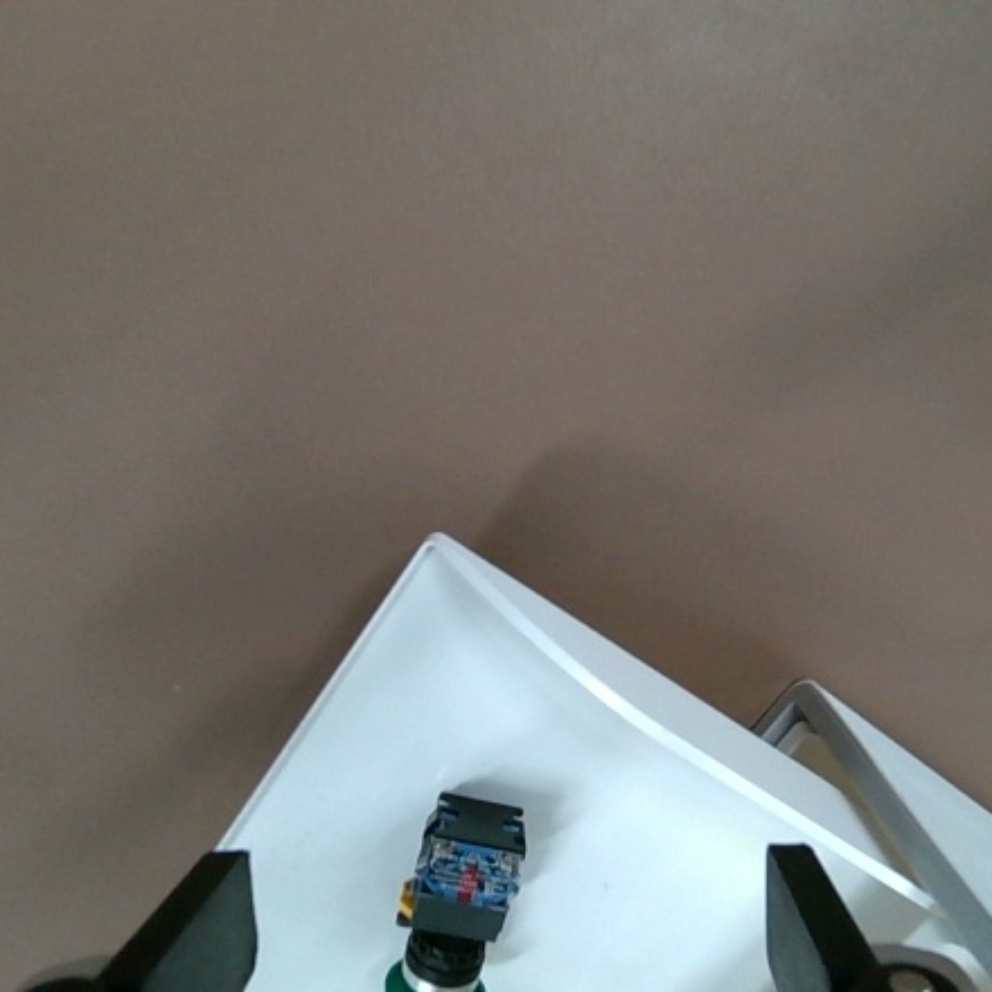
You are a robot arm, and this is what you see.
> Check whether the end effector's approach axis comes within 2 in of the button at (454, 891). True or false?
False
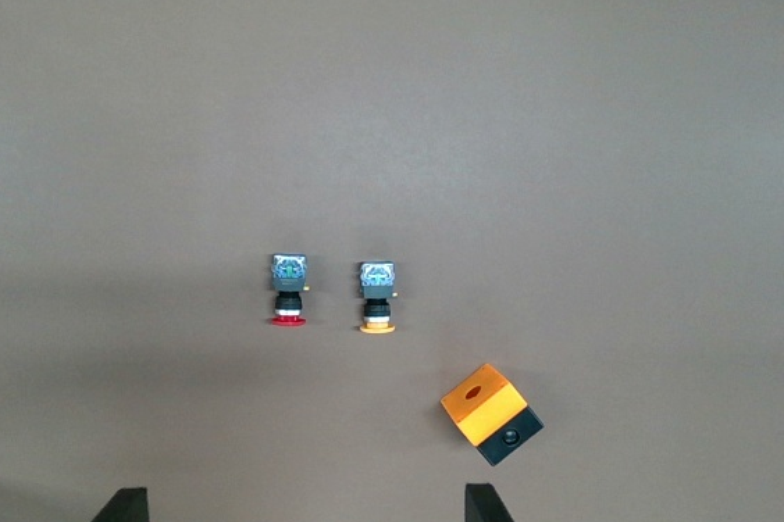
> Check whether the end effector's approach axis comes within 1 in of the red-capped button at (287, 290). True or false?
False
